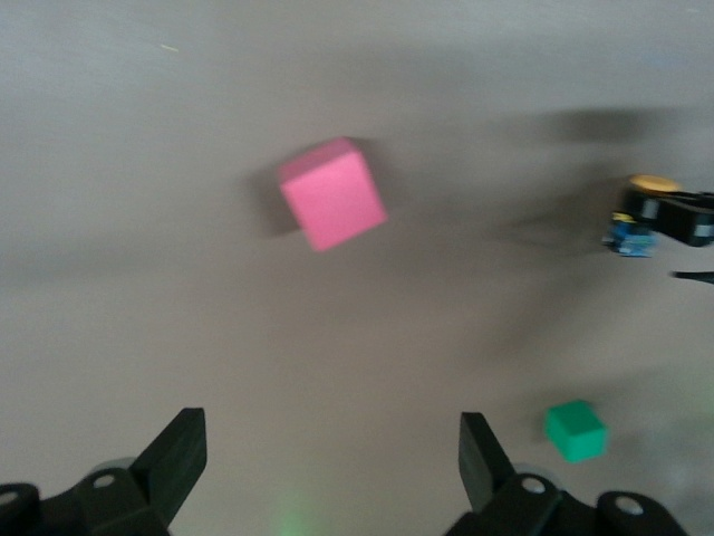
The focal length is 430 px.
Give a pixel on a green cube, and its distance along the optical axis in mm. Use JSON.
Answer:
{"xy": [577, 429], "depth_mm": 534}

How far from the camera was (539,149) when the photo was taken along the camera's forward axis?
398 mm

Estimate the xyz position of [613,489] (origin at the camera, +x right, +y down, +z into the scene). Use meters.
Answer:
(0.403, 0.346, 0.683)

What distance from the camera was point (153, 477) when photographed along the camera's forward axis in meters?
0.115

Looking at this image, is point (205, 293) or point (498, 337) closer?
point (205, 293)

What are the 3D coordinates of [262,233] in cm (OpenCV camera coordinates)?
(-8.6, -3.4, 37.9)

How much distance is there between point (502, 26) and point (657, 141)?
0.206 metres

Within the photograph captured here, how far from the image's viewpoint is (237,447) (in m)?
0.482

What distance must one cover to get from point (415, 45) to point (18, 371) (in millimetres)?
446

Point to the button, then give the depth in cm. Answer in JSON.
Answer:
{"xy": [656, 183], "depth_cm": 41.8}

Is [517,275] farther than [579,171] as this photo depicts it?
Yes

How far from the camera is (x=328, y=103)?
1.125 ft

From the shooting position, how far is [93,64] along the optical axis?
300 millimetres

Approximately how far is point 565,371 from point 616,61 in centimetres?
34.9

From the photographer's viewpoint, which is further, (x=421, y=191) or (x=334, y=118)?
(x=421, y=191)

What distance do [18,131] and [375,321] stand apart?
1.086ft

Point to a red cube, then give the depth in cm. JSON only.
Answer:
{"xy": [333, 193], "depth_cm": 31.7}

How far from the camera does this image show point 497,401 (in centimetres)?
53.5

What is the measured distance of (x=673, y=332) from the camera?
1.795 feet

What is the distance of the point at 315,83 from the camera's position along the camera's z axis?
0.334m
